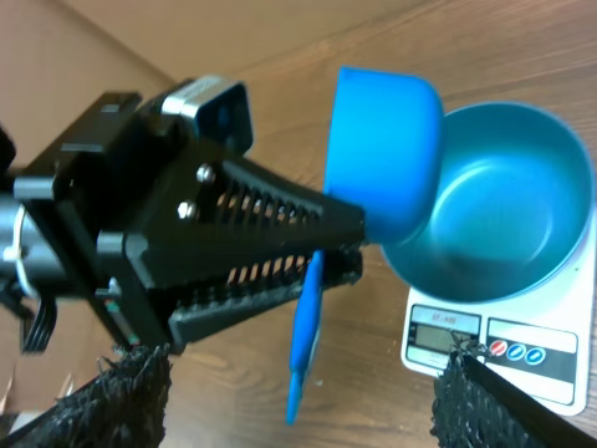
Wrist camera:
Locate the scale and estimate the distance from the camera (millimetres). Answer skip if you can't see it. (549, 349), 316 mm
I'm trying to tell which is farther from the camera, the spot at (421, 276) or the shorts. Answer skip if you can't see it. skip
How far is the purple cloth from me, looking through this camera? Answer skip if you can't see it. skip
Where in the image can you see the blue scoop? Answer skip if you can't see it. (384, 148)
